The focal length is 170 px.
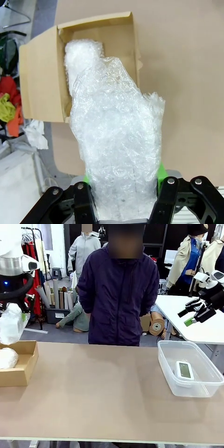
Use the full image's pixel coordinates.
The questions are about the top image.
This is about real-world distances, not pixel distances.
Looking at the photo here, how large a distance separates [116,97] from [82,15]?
428mm

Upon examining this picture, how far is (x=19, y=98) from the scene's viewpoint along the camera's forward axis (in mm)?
1372

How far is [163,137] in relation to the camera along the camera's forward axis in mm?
446

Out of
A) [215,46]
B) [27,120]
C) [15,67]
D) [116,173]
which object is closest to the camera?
[116,173]

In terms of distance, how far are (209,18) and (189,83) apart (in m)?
0.196

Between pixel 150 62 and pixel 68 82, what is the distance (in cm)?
21.6

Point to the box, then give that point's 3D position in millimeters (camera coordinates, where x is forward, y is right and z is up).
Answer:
[43,79], at (416, -180, 85)

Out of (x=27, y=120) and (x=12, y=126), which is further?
(x=27, y=120)

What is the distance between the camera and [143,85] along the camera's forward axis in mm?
432

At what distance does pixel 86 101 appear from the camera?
110 mm

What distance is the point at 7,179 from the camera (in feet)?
3.974

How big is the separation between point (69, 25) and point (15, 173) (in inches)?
57.95

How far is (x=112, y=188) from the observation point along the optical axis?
0.111 meters

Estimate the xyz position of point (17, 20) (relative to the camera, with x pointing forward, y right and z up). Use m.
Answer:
(1.433, -1.034, 0.978)

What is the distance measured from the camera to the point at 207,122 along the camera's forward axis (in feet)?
1.348

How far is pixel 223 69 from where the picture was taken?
375 millimetres

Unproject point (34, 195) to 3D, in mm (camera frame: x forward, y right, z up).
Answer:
(1548, -853, -888)

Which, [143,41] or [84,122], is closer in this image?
[84,122]
